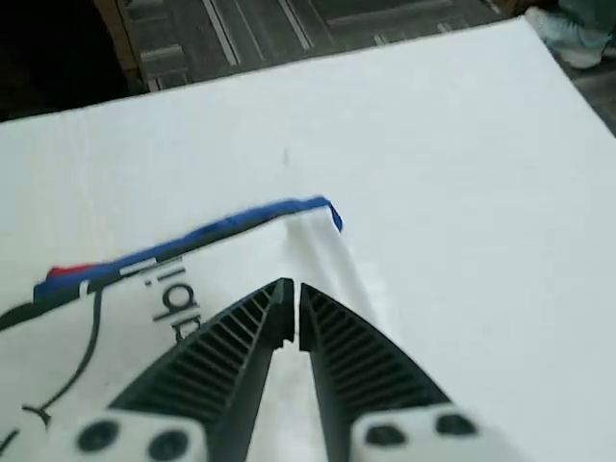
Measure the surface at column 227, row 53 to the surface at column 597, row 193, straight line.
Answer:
111.6 centimetres
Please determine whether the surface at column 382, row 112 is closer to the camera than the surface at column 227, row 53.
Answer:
yes
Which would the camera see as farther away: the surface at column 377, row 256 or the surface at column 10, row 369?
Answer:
the surface at column 377, row 256
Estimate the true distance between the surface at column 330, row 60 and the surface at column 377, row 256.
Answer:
16.3 centimetres
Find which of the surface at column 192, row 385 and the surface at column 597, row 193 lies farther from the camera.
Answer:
the surface at column 597, row 193
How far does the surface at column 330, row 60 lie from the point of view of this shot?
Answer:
33.6 centimetres
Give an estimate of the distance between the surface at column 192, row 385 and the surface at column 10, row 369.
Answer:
17.7 centimetres
